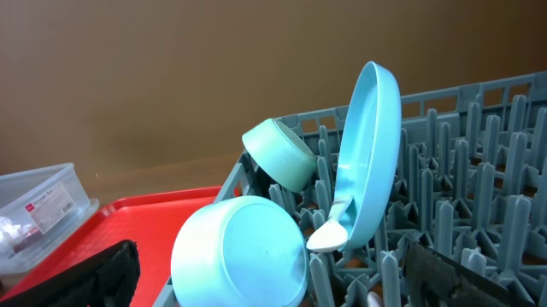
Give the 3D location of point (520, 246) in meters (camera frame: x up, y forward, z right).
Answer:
(-0.078, 0.229, 0.209)

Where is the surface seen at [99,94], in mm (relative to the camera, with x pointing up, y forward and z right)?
(137, 644, -401)

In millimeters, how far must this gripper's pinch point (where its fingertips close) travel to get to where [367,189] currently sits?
117

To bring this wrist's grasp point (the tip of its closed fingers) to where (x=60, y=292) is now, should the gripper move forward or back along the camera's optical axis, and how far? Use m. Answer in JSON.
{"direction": "back", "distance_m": 0.034}

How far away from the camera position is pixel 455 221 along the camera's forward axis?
30.1cm

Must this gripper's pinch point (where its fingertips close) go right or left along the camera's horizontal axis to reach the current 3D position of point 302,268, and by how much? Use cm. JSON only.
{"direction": "right", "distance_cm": 2.7}

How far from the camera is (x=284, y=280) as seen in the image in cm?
21.1

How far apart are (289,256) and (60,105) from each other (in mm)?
721

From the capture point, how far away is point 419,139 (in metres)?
0.462

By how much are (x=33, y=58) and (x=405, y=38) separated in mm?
798

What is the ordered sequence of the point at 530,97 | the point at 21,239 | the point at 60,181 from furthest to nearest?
the point at 60,181 → the point at 21,239 → the point at 530,97

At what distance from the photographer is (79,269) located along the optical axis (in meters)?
0.070

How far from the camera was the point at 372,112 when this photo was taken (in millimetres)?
308

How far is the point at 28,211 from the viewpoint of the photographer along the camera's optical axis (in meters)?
0.446

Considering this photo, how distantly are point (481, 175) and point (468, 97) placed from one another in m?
0.210

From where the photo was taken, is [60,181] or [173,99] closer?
[60,181]

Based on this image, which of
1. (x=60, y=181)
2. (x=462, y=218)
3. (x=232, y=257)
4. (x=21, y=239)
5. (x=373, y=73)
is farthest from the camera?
(x=60, y=181)

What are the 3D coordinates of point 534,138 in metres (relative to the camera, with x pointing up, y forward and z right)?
(0.018, 0.347, 0.333)

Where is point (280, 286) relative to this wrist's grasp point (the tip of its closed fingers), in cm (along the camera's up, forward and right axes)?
(-6.6, 11.2, 0.8)

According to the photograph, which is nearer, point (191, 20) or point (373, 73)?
point (373, 73)

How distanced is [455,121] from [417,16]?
8.01 inches

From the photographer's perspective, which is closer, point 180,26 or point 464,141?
point 464,141

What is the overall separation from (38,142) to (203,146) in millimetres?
463

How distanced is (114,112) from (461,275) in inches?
29.09

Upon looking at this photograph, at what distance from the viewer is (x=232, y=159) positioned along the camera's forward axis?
2.061ft

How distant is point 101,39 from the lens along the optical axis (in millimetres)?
586

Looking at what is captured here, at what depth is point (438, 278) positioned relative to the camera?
75mm
